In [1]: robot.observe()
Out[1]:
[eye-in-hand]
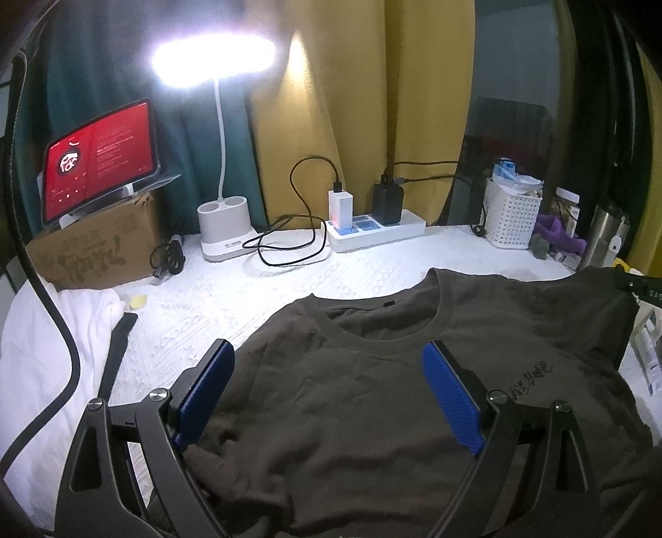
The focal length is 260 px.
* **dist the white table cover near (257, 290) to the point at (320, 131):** 24.8 cm
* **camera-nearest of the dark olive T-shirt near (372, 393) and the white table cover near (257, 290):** the dark olive T-shirt
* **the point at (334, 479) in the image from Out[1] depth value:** 14.0 cm
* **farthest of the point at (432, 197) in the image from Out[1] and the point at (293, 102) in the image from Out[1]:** the point at (432, 197) in the image from Out[1]
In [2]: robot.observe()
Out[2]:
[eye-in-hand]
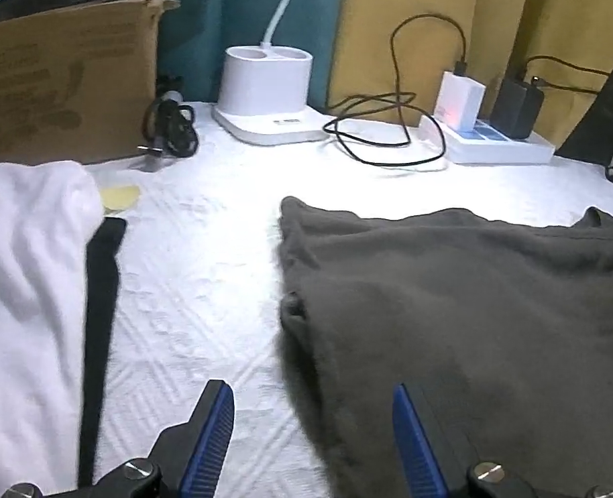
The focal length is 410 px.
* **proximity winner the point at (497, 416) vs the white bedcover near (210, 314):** the point at (497, 416)
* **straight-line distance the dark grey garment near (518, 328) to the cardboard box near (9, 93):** 37.1 cm
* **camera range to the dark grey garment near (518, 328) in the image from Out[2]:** 21.4 cm
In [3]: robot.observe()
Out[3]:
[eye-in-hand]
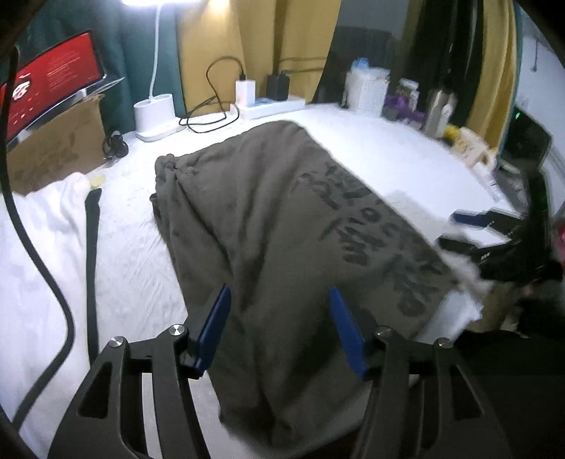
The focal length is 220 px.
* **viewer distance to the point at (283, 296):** 15.0 cm
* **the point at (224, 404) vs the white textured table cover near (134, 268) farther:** the white textured table cover near (134, 268)
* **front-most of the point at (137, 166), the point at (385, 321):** the point at (385, 321)
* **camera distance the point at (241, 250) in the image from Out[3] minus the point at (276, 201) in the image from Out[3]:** -5.1 cm
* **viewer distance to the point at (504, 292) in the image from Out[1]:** 29.1 cm
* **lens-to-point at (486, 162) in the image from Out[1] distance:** 37.5 cm
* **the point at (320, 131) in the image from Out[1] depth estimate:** 33.8 cm
